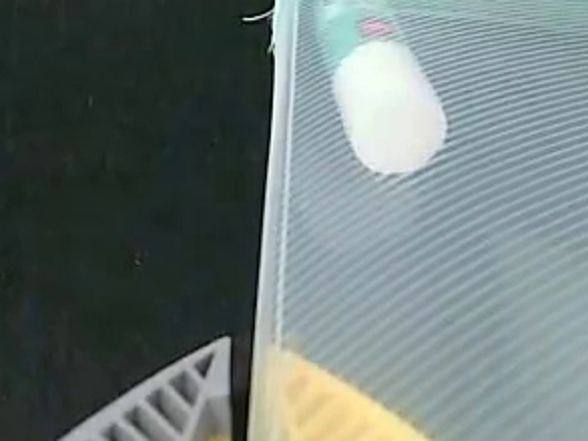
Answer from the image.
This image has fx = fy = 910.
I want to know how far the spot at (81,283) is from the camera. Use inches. 9.5
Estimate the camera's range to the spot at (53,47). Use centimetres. 24.0
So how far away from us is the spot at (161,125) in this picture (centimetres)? 24.3
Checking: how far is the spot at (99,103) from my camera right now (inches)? 9.5
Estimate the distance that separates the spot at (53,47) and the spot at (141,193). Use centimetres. 4.5
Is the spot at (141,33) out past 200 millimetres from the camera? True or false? True
